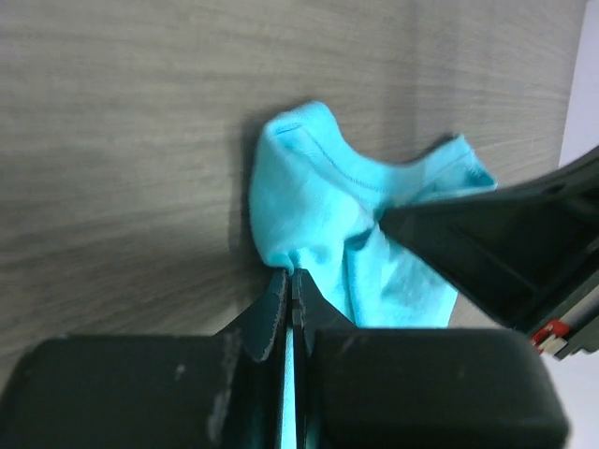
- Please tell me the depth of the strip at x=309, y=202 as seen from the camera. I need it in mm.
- It's roughly 146 millimeters from the lens.
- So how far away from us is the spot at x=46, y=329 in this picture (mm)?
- I'd estimate 99 millimeters.
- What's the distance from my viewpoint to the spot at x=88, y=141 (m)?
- 0.099 meters from the camera.
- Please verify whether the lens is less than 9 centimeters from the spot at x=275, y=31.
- Nope.
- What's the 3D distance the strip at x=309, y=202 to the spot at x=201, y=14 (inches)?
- 2.9 inches
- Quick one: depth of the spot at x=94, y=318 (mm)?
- Somewhere near 108 millimeters.
